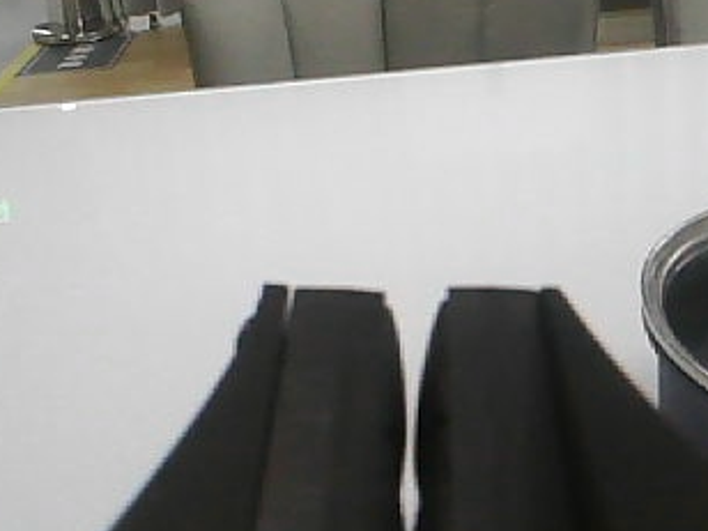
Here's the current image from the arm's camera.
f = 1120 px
the point at (x=394, y=490) compared to the point at (x=12, y=145), nearer: the point at (x=394, y=490)
the point at (x=552, y=320) depth from viewpoint: 4.2 inches
the point at (x=433, y=5) camera depth: 51.9 inches
the point at (x=601, y=276) depth (from camera): 22.2 inches
the point at (x=658, y=274) depth: 15.0 inches
the point at (x=658, y=274) → the point at (x=601, y=276) length: 7.3 inches
3D dist the point at (x=433, y=5) to the point at (x=467, y=387): 49.6 inches
